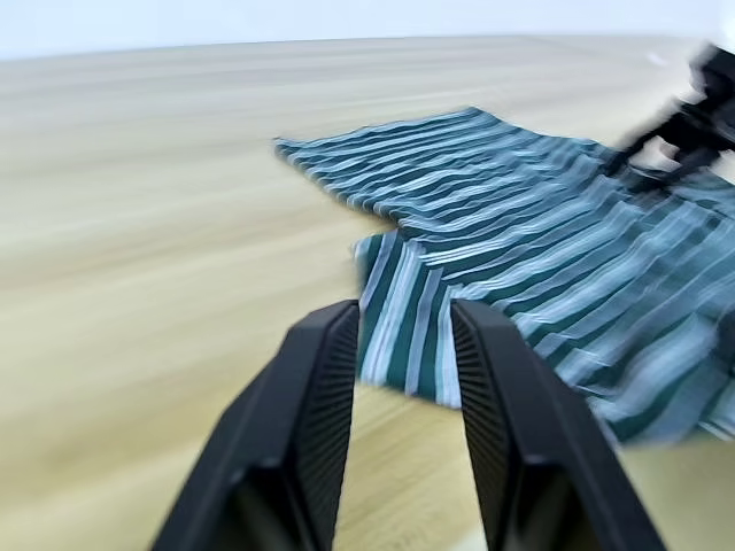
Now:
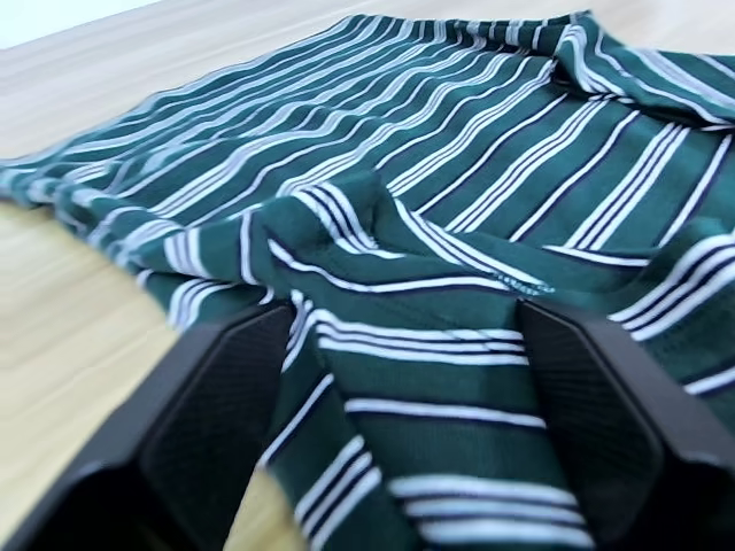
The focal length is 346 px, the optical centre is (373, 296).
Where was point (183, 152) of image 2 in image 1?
[384, 164]
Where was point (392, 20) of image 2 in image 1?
[493, 117]
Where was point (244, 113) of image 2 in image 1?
[407, 151]
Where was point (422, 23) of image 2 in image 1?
[514, 129]
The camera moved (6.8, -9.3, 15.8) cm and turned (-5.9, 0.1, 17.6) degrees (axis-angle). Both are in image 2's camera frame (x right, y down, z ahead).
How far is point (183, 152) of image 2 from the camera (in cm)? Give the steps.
In image 1: (384, 164)
Lens distortion: small
Without the rotation = (384, 164) rotated by (5.9, -0.1, -17.6) degrees = (336, 125)
Shift in x = 336 - 183 = 153 px
Pixels from centre = 336 - 373 = -37 px
Depth = (focal length * move right - pixels from centre * move ahead) / shift = (346 * 6.8 - (-37) * 15.8) / 153 = (2352.8 - (-584.6)) / 153 = 2937.4 / 153 = 19.2 cm
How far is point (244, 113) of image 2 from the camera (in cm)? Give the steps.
In image 1: (407, 151)
Lens distortion: small
Without the rotation = (407, 151) rotated by (5.9, -0.1, -17.6) degrees = (355, 104)
Shift in x = 355 - 244 = 111 px
Pixels from centre = 355 - 373 = -18 px
Depth = (focal length * move right - pixels from centre * move ahead) / shift = (346 * 6.8 - (-18) * 15.8) / 111 = (2352.8 - (-284.4)) / 111 = 2637.2 / 111 = 23.8 cm
